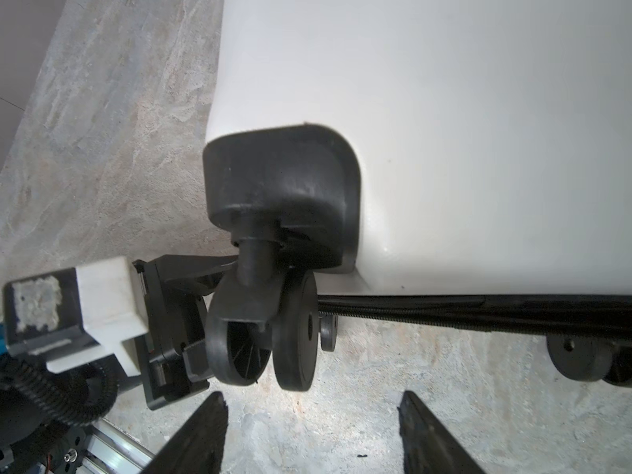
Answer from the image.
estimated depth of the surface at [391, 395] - 11.3 inches.
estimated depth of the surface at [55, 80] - 17.8 inches.
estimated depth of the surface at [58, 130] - 17.1 inches.
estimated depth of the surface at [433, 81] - 3.6 inches.
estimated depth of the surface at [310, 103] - 3.7 inches.
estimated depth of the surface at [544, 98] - 3.5 inches.
